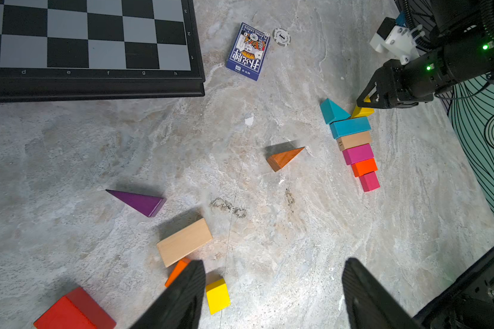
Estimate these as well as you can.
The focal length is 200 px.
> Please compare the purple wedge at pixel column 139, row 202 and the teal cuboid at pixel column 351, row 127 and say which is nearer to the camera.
That's the purple wedge.
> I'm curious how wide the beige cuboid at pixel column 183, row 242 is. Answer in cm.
2.9 cm or so.
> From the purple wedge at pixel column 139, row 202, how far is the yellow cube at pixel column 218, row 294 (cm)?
Looks like 14.2 cm.
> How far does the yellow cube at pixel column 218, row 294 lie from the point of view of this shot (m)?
Approximately 0.245 m.
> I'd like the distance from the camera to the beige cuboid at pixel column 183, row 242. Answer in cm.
24.3 cm.
